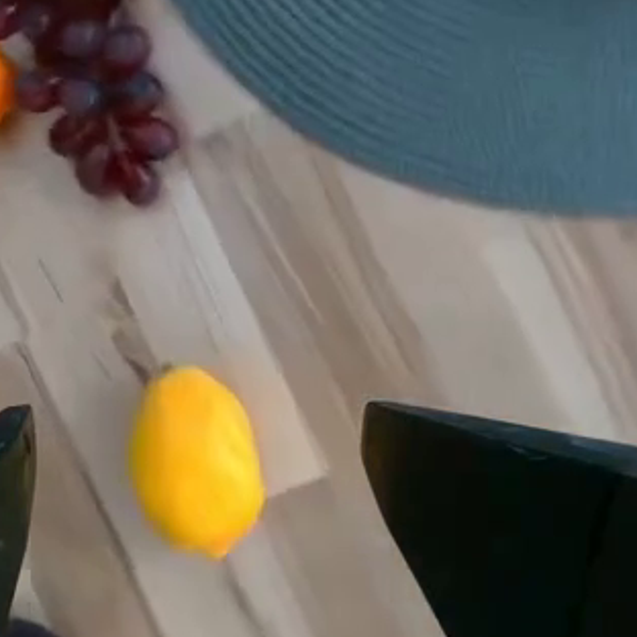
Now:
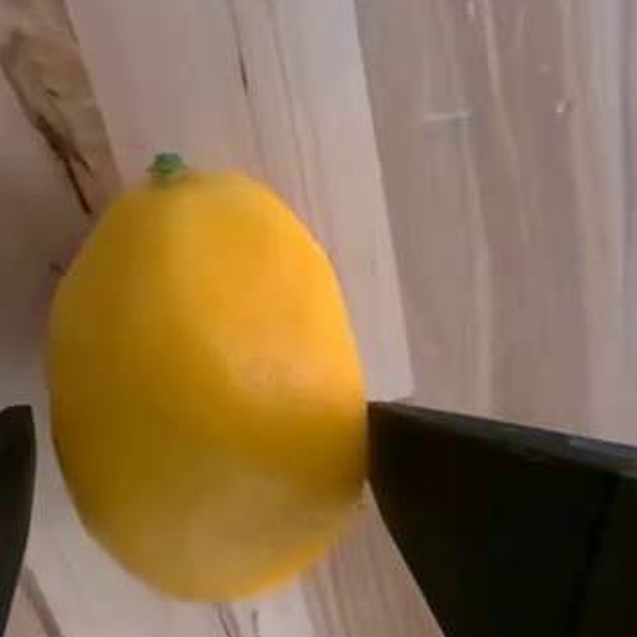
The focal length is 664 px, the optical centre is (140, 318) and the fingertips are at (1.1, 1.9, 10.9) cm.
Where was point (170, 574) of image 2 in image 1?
[179, 532]
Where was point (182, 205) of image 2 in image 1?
[167, 377]
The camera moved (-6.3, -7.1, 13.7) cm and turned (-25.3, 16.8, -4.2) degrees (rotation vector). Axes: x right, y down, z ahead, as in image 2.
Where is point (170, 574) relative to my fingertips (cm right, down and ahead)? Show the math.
Same point in image 1: (179, 532)
Lens distortion: small
Without the rotation = (179, 532) rotated by (25.3, -16.8, 4.2) degrees = (-24, 226)
Parallax in y = 226 − 574 = -348 px
Pixels from centre = 226 − 318 = -92 px
Depth = (focal length × move down − pixels from centre × move ahead) ÷ parallax = (664 × (-7.1) − (-92) × 13.7) ÷ (-348) = (-4714.4 − (-1260.4)) ÷ (-348) = -3454 ÷ (-348) = 9.9 cm
Right of the camera = (x − centre x) × depth ÷ focal length = (170 − 140) × 9.9 ÷ 664 = 0.4 cm
Down from the camera = (y − centre y) × depth ÷ focal length = (574 − 318) × 9.9 ÷ 664 = 3.8 cm
From the fingertips = (right, down, depth) − fingertips = (0.4, 3.8, 9.9) − (1.1, 1.9, 10.9) = (-0.7, 1.9, -1.0) cm
If I closed now, would that point be between the fingertips? maybe
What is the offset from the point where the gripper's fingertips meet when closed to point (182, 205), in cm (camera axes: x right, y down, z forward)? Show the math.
Same point in image 1: (167, 377)
Lens distortion: small
Without the rotation = (167, 377) rotated by (25.3, -16.8, 4.2) degrees = (-32, 62)
Parallax in x = -32 − 182 = -214 px
Pixels from centre = -32 − 140 = -172 px
Depth = (focal length × move right − pixels from centre × move ahead) ÷ parallax = (664 × (-6.3) − (-172) × 13.7) ÷ (-214) = (-4183.2 − (-2356.4)) ÷ (-214) = -1826.8 ÷ (-214) = 8.5 cm
Right of the camera = (x − centre x) × depth ÷ focal length = (182 − 140) × 8.5 ÷ 664 = 0.5 cm
Down from the camera = (y − centre y) × depth ÷ focal length = (205 − 318) × 8.5 ÷ 664 = -1.4 cm
From the fingertips = (right, down, depth) − fingertips = (0.5, -1.4, 8.5) − (1.1, 1.9, 10.9) = (-0.6, -3.3, -2.4) cm
If I closed now, would that point be between the fingertips? no
